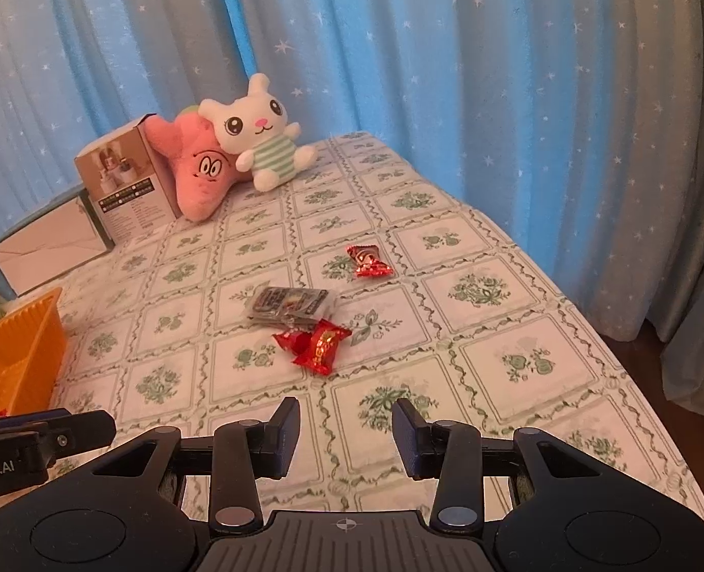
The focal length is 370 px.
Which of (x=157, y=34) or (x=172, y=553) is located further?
(x=157, y=34)

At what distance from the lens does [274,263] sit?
1.368ft

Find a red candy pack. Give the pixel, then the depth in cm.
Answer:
(318, 348), 29.0 cm

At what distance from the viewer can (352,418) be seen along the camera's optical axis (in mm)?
252

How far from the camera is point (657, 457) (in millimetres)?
167

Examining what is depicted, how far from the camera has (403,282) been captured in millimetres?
352

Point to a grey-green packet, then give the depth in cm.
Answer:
[291,305], 32.8 cm

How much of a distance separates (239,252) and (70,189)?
42.9cm

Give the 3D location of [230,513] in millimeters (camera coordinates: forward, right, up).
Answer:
(54, -21, -39)

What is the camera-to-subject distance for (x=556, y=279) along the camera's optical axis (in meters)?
1.091

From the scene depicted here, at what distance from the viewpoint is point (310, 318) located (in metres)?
0.311

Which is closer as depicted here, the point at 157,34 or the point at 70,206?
the point at 70,206

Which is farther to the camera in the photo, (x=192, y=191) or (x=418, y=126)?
(x=418, y=126)

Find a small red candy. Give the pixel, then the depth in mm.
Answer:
(368, 261), 362 mm

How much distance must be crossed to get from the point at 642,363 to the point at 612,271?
1.158 feet

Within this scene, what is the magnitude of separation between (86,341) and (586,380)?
52.8 centimetres

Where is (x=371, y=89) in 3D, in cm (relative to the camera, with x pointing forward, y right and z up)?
(74.3, 4.3, 42.4)

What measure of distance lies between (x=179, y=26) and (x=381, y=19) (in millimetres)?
407

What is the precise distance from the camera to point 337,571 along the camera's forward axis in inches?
1.67

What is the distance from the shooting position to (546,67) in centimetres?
66.5
